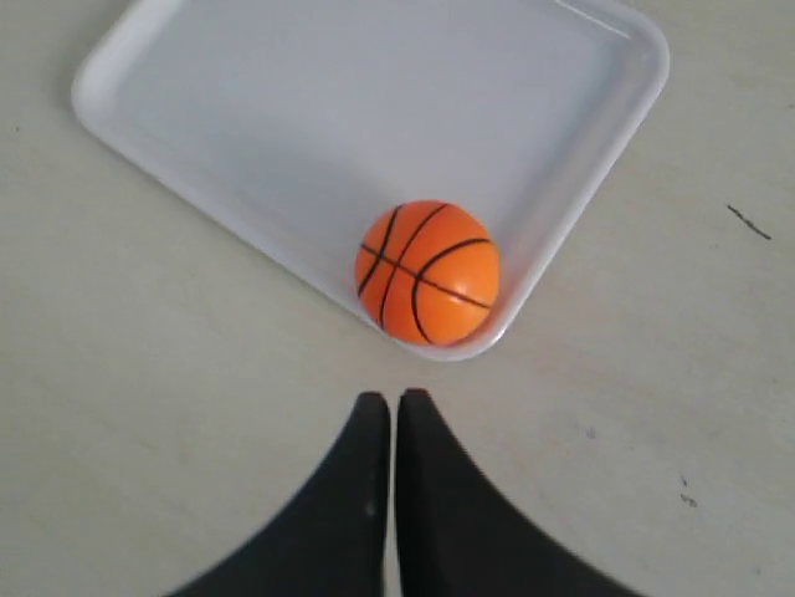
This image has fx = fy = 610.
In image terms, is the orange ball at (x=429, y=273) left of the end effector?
No

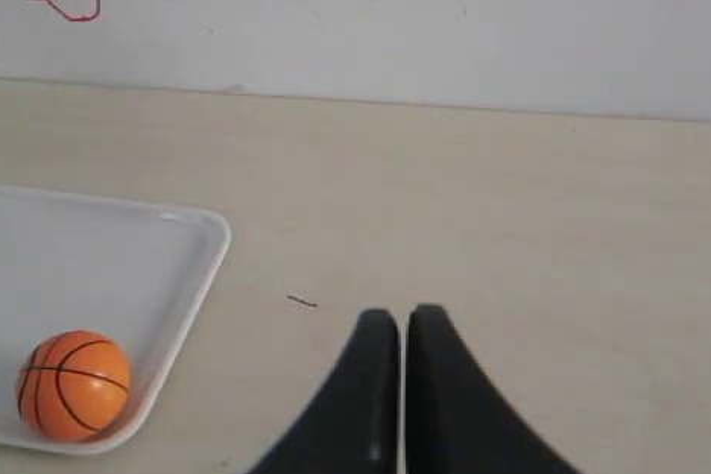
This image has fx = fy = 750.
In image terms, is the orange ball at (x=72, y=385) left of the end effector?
Yes

